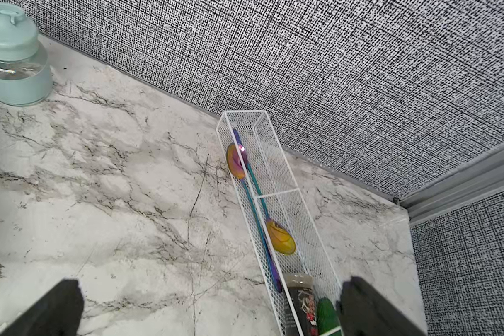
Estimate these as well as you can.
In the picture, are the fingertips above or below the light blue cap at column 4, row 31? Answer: Below
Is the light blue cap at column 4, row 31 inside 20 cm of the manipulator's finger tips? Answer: Nope
